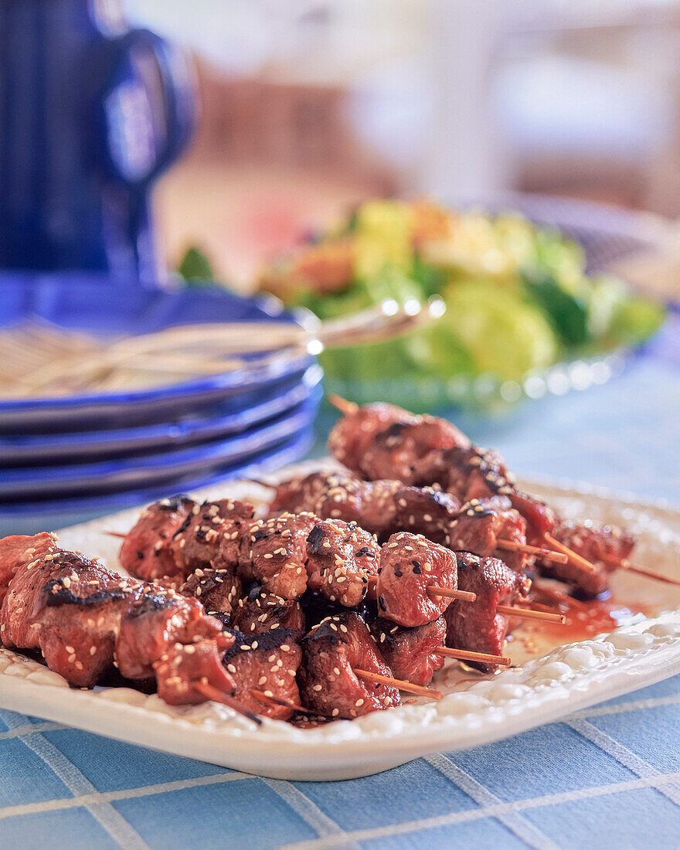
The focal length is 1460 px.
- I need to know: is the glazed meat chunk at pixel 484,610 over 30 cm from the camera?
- yep
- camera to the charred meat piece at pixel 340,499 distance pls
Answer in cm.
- 61.4 cm
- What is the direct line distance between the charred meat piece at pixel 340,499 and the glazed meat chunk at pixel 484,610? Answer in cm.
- 8.7 cm
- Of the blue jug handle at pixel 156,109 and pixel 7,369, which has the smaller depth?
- pixel 7,369
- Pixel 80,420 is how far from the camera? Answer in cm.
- 69.7 cm
